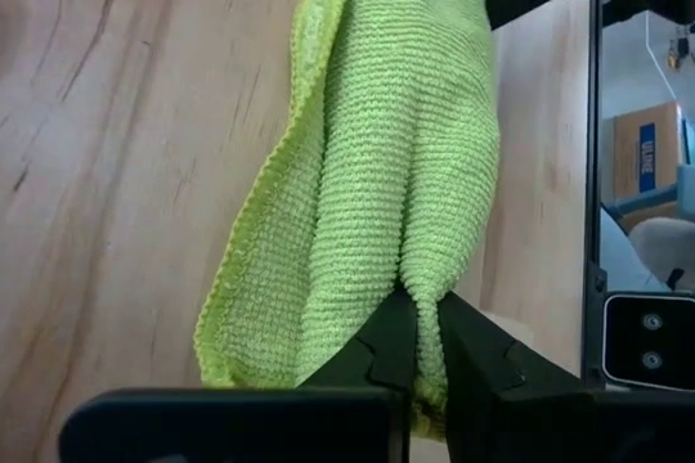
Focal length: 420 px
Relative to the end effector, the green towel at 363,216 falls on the left.
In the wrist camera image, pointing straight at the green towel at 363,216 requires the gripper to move up.
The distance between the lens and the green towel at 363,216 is one hundred two millimetres.
